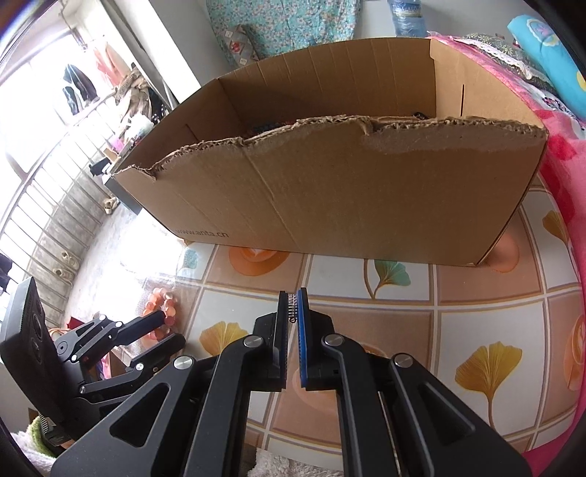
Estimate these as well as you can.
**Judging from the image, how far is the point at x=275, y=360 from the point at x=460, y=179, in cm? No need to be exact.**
11 centimetres

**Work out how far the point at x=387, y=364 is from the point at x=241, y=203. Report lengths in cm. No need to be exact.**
12 centimetres

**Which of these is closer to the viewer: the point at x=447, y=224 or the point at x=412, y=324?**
the point at x=447, y=224

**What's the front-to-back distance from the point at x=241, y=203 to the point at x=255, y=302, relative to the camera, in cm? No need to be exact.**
3 centimetres

